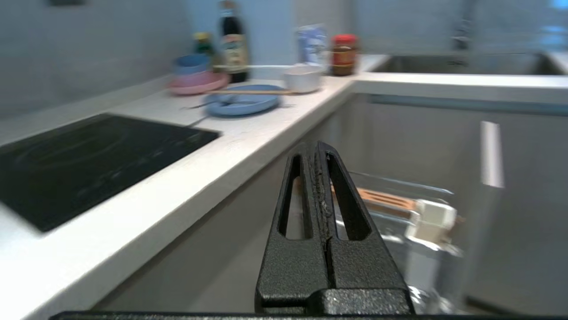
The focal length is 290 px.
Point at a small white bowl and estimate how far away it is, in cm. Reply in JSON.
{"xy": [302, 76], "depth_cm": 73.1}
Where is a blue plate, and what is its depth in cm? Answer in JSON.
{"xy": [245, 107], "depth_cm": 62.5}
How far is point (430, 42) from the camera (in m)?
1.216
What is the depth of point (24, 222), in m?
0.335
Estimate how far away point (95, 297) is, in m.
0.276
